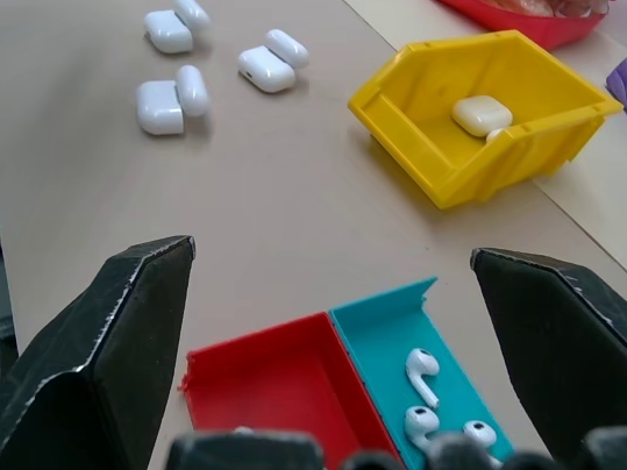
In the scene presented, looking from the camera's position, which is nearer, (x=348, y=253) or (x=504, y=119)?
(x=348, y=253)

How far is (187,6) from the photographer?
0.398 metres

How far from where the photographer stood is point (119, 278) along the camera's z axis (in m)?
0.069

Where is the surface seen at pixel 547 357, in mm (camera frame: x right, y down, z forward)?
(38, 20, 76)

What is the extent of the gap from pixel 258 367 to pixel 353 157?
0.633 ft

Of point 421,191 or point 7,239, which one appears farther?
point 421,191

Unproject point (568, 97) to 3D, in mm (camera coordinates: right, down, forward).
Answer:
(218, -118, 392)

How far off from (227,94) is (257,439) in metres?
0.364

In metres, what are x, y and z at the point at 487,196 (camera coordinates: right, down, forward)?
(0.128, -0.029, 0.337)

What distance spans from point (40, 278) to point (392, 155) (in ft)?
0.790

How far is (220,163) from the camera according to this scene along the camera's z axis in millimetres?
326

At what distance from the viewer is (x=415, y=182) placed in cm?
36.0

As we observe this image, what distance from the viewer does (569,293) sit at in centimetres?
7.0

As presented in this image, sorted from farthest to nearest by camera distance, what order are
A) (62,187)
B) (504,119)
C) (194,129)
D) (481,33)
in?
(481,33)
(504,119)
(194,129)
(62,187)

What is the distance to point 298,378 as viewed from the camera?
9.07 inches

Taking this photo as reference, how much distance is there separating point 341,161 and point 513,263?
0.277 meters

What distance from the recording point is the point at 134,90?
14.11 inches

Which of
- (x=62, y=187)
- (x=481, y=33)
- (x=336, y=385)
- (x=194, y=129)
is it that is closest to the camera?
(x=336, y=385)

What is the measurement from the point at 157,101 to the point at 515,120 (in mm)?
316

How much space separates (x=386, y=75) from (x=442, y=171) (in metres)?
0.091

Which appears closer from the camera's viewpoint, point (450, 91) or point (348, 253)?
point (348, 253)

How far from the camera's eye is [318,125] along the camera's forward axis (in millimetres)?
380

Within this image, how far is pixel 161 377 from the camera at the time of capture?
7.5cm
